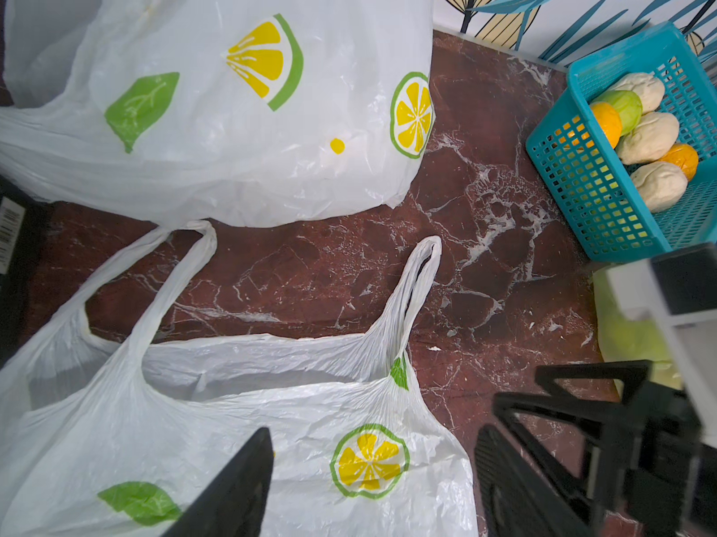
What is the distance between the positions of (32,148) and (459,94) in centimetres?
42.5

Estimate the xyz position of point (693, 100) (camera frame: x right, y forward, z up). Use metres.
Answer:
(0.551, 0.460, 0.259)

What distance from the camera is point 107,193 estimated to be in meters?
0.19

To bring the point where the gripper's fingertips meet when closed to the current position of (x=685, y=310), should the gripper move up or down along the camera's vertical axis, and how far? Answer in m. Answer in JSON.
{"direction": "up", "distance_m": 0.030}

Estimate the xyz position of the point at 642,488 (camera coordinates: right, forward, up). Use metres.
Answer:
(0.140, 0.140, -0.102)

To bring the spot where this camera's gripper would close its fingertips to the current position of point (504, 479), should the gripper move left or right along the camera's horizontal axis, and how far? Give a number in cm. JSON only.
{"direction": "right", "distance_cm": 3.1}

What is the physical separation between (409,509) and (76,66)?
346mm

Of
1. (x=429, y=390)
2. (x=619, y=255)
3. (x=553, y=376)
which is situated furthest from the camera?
(x=619, y=255)

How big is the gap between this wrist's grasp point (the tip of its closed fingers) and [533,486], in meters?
0.04

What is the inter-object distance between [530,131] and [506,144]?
61mm

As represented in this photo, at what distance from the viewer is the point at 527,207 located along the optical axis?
403mm

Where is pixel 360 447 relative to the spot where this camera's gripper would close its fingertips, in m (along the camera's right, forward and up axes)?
(-0.003, 0.147, -0.084)

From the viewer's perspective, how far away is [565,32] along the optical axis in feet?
1.57

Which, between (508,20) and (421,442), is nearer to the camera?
(421,442)

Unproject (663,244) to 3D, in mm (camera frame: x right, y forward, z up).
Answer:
(336, 310, 25)

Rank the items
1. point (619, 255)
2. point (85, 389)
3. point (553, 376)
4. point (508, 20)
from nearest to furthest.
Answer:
1. point (85, 389)
2. point (553, 376)
3. point (619, 255)
4. point (508, 20)

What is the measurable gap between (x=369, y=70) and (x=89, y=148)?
19.0cm

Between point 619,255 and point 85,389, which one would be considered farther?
point 619,255

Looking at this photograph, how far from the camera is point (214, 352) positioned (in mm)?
247

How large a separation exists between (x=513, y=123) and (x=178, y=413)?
0.51 m

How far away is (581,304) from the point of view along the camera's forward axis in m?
0.40

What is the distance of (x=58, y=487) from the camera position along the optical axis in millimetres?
186

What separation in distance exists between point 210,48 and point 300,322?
201 millimetres

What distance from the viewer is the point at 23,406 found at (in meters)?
0.18

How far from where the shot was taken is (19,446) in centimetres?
17.6

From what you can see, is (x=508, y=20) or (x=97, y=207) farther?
(x=508, y=20)

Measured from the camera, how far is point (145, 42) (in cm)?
18.7
